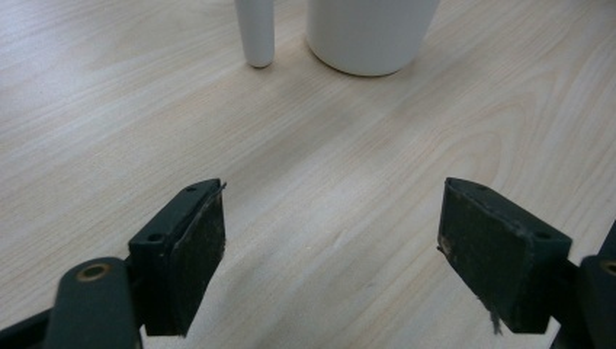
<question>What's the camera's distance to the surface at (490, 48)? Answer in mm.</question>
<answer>207mm</answer>
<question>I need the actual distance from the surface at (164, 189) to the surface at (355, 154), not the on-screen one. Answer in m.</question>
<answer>0.088m</answer>
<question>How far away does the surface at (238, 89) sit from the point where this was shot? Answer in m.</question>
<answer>0.173m</answer>
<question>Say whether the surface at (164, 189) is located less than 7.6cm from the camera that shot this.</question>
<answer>no</answer>
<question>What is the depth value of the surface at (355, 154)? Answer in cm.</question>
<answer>15.3cm</answer>
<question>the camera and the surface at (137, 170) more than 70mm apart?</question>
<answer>yes</answer>
